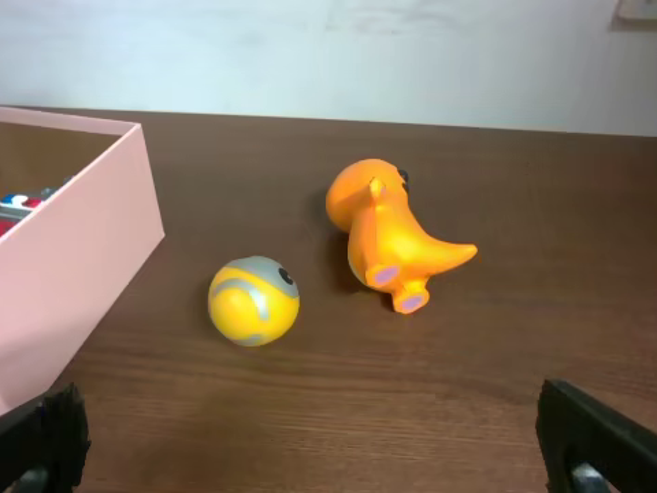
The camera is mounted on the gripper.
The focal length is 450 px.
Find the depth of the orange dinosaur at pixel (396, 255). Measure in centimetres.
Somewhere near 30.6 cm.
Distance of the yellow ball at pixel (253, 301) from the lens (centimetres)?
I'd say 27.7 cm.
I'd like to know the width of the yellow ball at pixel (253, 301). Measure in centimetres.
Around 5.6 cm across.
